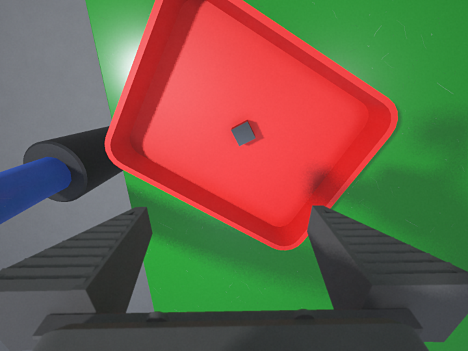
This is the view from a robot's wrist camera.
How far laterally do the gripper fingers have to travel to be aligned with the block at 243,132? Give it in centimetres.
1.7 centimetres to the right
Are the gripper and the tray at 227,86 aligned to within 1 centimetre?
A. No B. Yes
A.
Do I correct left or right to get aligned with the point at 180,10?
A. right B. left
B.
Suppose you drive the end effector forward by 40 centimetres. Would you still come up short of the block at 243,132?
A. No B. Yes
A.
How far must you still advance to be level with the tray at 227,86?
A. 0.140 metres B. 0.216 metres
B.
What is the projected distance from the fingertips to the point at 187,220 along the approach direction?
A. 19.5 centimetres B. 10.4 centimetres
A.
